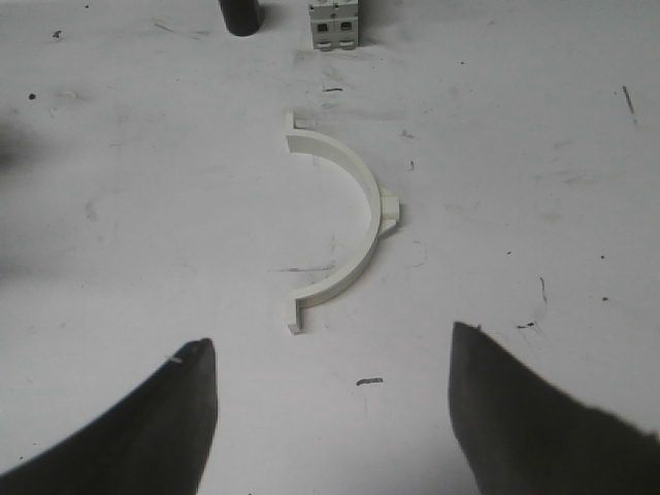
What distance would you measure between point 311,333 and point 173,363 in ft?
0.691

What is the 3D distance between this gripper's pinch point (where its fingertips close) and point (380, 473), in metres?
0.183

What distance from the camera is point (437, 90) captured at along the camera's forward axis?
377 millimetres

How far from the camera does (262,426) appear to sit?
28.5 cm

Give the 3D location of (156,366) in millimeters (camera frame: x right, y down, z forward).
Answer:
(-101, 78, 304)

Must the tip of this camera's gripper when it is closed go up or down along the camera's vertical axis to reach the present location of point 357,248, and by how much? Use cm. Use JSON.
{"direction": "up", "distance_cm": 2.4}

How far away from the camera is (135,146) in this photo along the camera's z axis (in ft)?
1.220

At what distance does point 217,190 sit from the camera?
0.353 meters

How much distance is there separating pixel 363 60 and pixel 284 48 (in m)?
0.064

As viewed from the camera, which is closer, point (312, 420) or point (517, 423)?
point (517, 423)

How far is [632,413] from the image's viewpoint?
27.7 centimetres

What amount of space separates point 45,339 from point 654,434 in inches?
13.85

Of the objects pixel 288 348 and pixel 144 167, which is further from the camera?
pixel 144 167

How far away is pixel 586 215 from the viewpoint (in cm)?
32.7

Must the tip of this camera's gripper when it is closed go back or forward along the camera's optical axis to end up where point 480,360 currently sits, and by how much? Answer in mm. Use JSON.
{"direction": "back", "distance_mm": 19}

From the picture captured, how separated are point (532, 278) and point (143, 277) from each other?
0.800 feet

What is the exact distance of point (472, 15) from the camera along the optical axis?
405 mm

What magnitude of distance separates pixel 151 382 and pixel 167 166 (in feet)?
0.960

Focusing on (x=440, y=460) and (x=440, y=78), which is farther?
(x=440, y=78)

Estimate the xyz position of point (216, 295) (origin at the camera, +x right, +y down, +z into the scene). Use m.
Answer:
(-0.070, 0.038, 0.320)

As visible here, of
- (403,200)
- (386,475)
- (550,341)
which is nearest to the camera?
(386,475)

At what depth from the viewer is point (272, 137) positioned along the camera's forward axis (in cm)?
36.9

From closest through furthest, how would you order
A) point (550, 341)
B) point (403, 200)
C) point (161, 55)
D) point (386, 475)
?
point (386, 475), point (550, 341), point (403, 200), point (161, 55)

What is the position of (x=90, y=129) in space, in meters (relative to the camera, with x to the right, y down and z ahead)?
(-0.176, -0.079, 0.381)

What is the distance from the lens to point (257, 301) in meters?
0.317

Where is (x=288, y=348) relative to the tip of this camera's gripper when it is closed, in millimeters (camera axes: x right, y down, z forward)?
(-26, 35, 187)

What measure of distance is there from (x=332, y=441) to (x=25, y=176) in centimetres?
28.2
